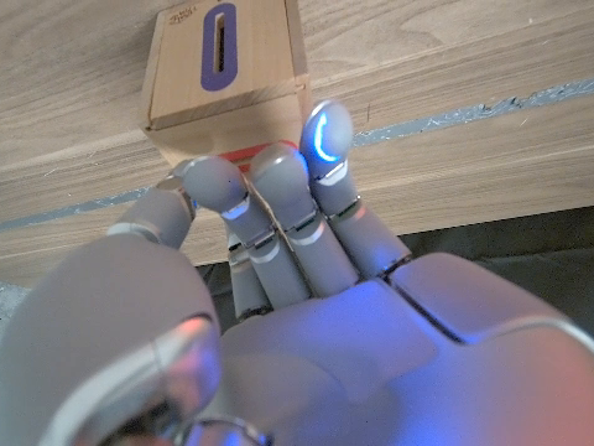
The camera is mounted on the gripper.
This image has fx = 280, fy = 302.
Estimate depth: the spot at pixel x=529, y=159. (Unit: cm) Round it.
34 centimetres

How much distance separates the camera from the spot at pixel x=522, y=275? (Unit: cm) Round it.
51 centimetres

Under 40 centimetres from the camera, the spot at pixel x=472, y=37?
yes

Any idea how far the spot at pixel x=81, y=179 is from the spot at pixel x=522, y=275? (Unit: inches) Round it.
25 inches

